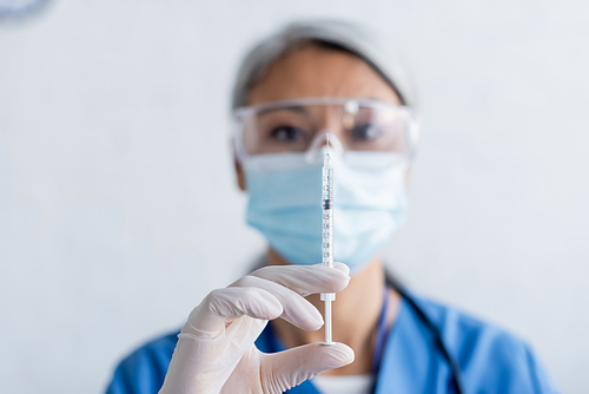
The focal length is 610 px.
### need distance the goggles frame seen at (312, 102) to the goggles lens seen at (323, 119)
~1.7 cm.

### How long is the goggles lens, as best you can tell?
~14.6 cm.

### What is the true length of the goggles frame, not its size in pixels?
~16.1 cm.

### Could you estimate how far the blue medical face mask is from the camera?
~47.8 cm.

